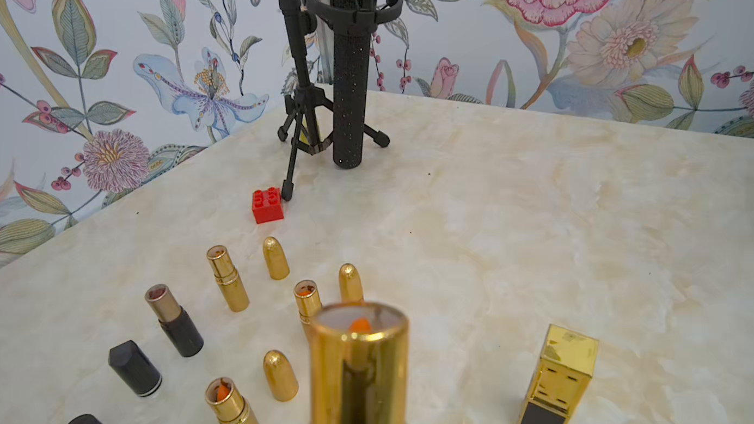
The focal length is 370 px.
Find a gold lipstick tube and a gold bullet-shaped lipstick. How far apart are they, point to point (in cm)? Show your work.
Gold lipstick tube: pixel (232, 409), depth: about 21.1 cm
Gold bullet-shaped lipstick: pixel (275, 259), depth: about 34.4 cm
Offset across the image: about 8.3 cm
Depth offset = 34.4 - 21.1 = 13.3 cm
Total distance = sqrt(offset across the image^2 + depth offset^2) = sqrt(8.3^2 + 13.3^2) = 15.7 cm
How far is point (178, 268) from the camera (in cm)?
38.5
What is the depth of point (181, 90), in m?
0.563
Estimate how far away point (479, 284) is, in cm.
32.2
